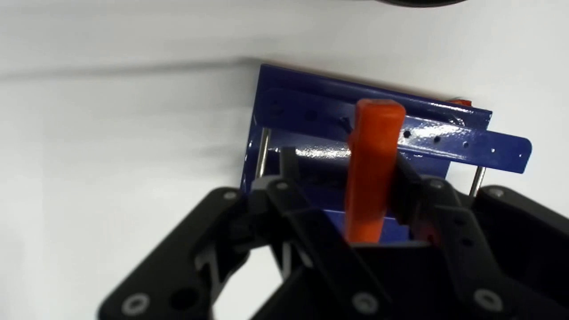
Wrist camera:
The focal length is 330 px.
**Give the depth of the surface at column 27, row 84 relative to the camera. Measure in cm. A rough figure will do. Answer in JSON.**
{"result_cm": 28}

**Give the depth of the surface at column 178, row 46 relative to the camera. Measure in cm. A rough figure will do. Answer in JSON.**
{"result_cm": 28}

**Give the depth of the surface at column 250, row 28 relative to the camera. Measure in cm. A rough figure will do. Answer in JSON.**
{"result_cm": 29}

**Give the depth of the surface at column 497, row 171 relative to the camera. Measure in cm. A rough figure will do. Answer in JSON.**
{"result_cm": 33}

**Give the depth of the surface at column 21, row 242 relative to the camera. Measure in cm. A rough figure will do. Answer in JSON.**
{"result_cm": 31}

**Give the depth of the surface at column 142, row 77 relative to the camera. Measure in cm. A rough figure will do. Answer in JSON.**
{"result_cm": 29}

